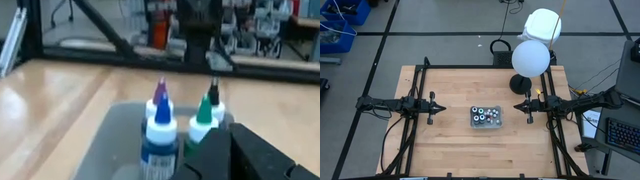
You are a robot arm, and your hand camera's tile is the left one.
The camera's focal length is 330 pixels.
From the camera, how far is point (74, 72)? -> 68.9 centimeters.
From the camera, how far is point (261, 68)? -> 73.7 centimeters.
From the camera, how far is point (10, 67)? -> 67.0 centimeters.
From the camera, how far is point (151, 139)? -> 31.1 centimeters.
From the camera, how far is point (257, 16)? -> 214.9 centimeters.
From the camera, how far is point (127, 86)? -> 63.6 centimeters.
